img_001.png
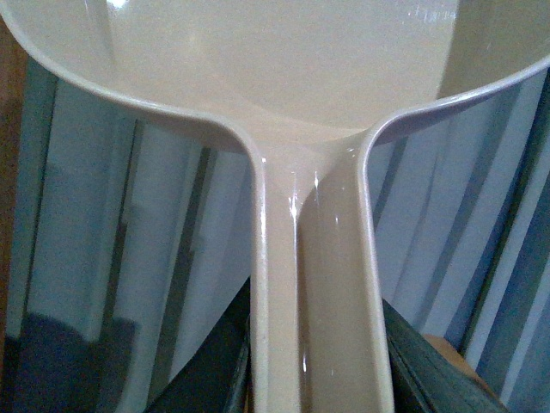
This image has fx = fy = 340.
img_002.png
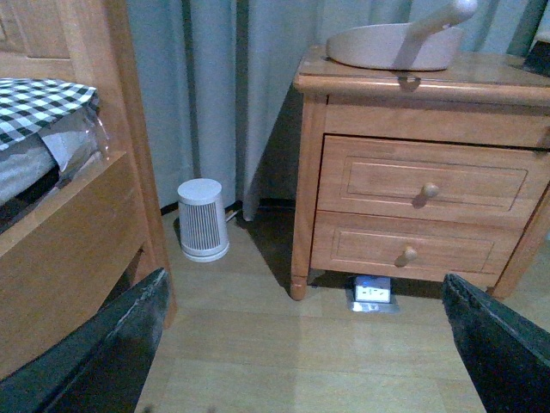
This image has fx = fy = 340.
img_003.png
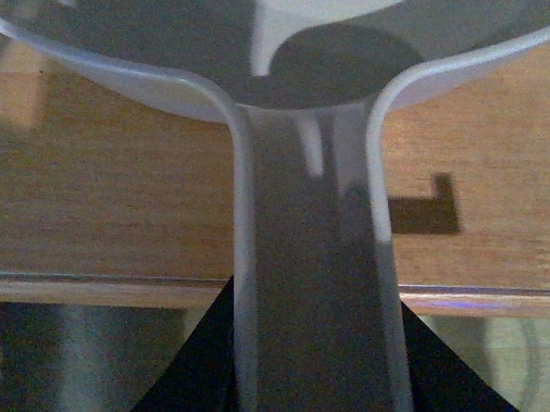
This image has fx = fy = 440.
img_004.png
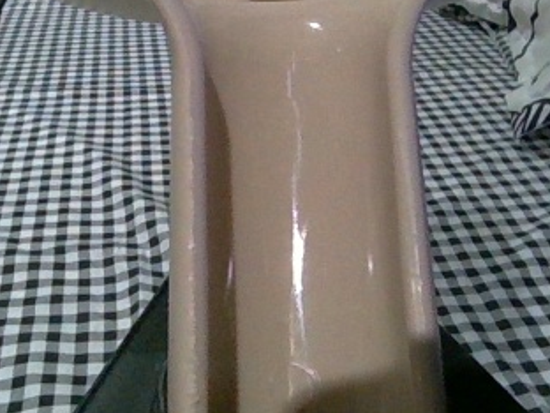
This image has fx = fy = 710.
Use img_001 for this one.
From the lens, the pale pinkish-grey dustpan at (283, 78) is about 0.166 metres away.
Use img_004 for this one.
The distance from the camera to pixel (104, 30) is 1.033 metres.
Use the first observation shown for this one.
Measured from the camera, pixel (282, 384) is 0.074 metres away.
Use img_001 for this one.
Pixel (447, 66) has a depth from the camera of 0.165 metres.
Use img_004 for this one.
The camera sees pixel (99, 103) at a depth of 0.841 metres.
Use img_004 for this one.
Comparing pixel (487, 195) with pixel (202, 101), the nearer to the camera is pixel (202, 101).
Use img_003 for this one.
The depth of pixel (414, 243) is 0.149 metres.
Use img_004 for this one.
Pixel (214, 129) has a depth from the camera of 0.087 metres.
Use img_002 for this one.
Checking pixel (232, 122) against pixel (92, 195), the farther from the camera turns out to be pixel (232, 122).
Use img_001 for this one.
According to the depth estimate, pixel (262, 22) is 0.171 metres from the camera.
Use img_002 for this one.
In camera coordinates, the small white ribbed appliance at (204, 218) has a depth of 0.862 metres.
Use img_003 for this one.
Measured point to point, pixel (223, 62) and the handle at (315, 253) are 0.093 metres apart.
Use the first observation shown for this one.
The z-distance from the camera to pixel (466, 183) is 0.661 metres.
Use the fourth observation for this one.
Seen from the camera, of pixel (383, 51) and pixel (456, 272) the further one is pixel (456, 272).
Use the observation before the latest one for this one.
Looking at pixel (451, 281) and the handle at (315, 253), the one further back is pixel (451, 281).
